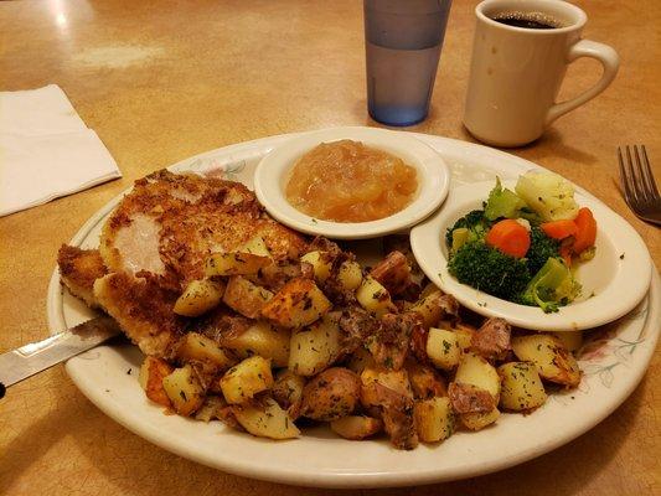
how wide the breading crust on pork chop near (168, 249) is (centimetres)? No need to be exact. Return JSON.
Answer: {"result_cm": 10}
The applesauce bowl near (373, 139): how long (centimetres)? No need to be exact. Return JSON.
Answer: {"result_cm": 11}
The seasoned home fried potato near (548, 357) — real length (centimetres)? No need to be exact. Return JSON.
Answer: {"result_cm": 4}
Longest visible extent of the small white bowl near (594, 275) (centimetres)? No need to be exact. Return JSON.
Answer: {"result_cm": 12}
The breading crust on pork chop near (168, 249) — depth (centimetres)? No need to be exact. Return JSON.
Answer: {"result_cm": 44}
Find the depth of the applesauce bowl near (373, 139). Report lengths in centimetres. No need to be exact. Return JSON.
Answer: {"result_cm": 54}
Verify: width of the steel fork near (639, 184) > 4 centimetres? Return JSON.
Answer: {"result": false}
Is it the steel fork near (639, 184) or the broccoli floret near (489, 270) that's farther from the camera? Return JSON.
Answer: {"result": "steel fork"}
